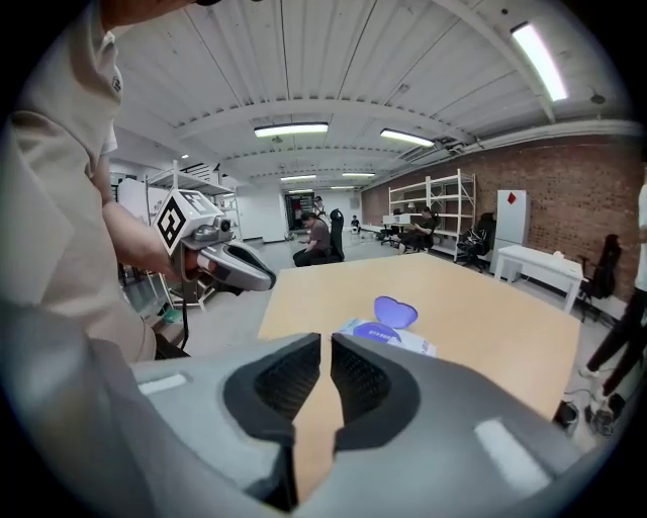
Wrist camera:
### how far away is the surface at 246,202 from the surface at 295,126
Straight line: 441.6 cm.

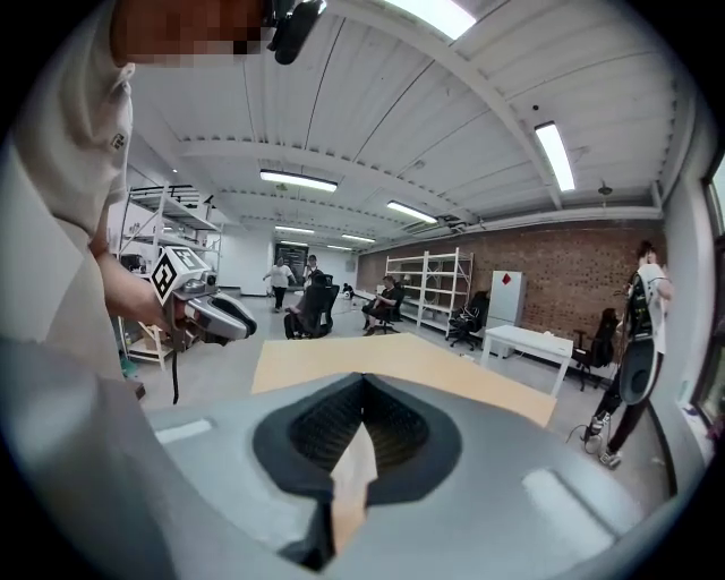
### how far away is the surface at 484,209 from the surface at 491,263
Straight line: 125.9 cm.

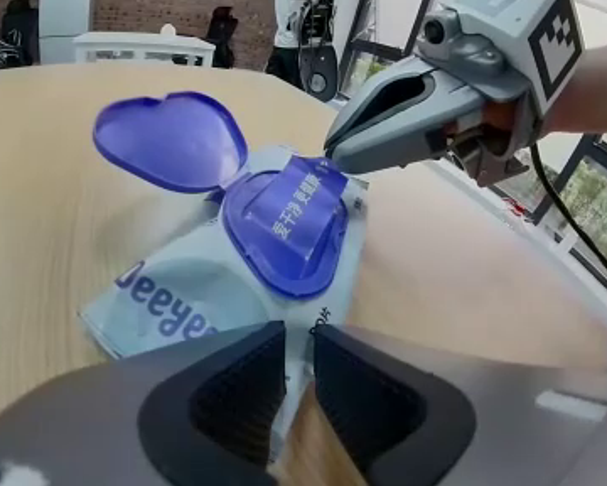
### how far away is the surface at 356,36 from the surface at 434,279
Straight line: 347.0 cm.

